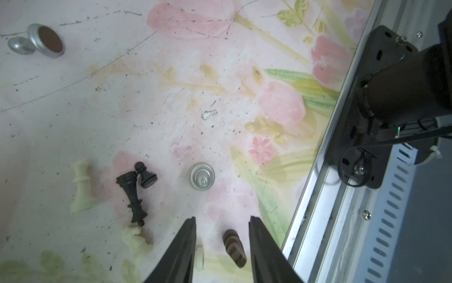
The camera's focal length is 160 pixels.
Distance from the fingertips to the aluminium rail near 318,196: 14cm.
Counting only the direction the gripper points, the black pawn near 145,175 is ahead of the jaw tips by 6cm.
With respect to the gripper tips, the lateral displacement of the black pawn near 145,175 is 7cm to the left.
